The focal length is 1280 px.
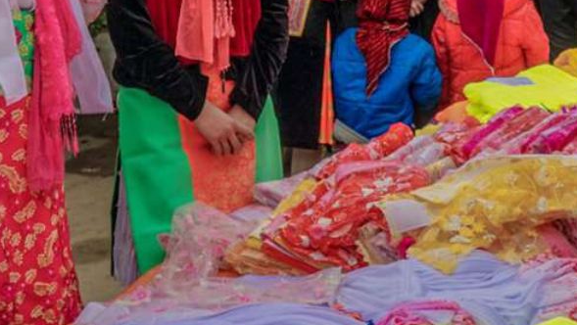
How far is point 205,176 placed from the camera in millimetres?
3818

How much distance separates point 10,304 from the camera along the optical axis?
3266 millimetres

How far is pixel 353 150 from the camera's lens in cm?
422

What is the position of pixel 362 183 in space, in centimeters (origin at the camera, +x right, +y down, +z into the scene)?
(23, 6, 385)

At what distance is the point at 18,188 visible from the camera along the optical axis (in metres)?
3.25

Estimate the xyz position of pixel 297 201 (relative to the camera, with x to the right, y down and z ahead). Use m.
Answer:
(0.03, 0.11, 3.79)

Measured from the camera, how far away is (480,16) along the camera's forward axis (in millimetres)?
5885

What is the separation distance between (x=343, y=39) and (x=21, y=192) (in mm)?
2805

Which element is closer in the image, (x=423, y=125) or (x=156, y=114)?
(x=156, y=114)

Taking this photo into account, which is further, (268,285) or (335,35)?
(335,35)

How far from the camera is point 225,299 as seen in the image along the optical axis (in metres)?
3.34

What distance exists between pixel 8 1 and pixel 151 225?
90 cm

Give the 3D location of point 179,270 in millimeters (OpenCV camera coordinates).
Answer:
(-303, 302, 3602)

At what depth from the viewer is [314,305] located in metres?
3.18

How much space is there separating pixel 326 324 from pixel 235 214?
954 millimetres

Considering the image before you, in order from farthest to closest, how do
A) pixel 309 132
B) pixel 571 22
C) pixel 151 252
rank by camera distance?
pixel 571 22 → pixel 309 132 → pixel 151 252

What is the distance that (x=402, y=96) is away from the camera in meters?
5.76

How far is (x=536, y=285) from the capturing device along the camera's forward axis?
3.28 m

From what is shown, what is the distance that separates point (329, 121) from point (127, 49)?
2.17 meters

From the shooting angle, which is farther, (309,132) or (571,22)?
(571,22)

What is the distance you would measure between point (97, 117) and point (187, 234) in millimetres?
4489

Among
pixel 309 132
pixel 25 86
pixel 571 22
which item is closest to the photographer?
pixel 25 86

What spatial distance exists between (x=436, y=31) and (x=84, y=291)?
2132 mm
